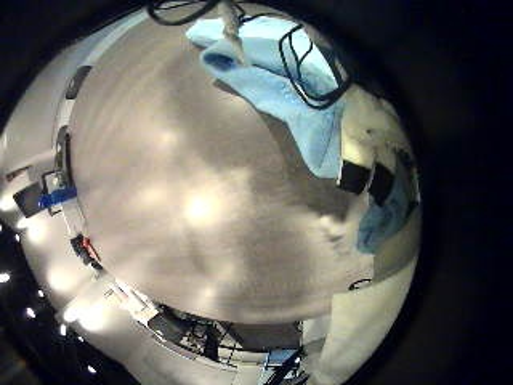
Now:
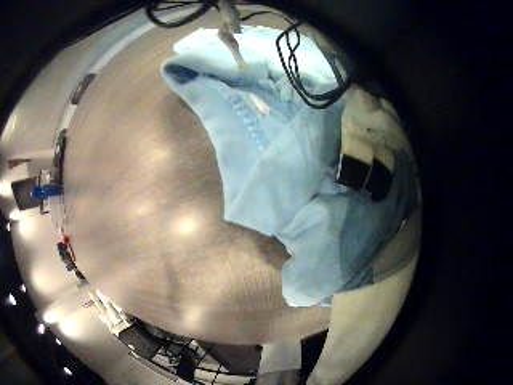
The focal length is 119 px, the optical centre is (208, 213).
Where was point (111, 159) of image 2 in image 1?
[191, 168]
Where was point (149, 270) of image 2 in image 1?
[245, 281]
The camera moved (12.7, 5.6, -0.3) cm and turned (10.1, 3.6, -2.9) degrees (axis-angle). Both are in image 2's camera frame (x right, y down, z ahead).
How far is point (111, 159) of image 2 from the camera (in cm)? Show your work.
In image 1: (191, 168)
Lens distortion: too large to triangulate
Depth ≈ 14.7 cm
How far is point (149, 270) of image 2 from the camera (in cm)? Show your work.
In image 1: (245, 281)
Lens distortion: too large to triangulate
Depth ≈ 15.3 cm
